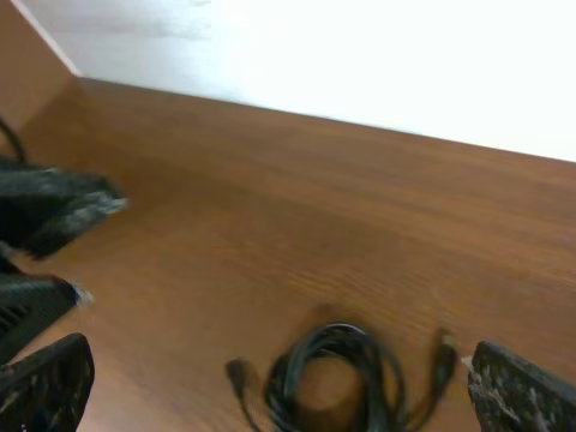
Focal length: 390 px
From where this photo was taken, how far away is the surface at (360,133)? 538 mm.
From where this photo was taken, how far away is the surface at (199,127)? 651 mm.
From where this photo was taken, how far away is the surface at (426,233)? 422 mm.
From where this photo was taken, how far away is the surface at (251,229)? 494 mm.
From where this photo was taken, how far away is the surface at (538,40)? 347 mm.
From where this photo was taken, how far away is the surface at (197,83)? 683 mm.
